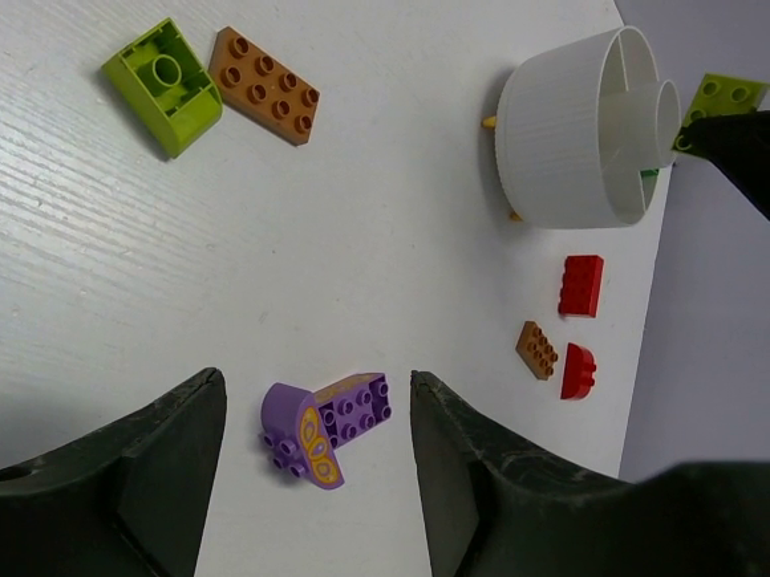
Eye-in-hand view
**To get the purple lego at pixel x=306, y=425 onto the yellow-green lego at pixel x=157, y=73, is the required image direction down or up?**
up

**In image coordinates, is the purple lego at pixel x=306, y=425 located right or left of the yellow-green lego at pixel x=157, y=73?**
right

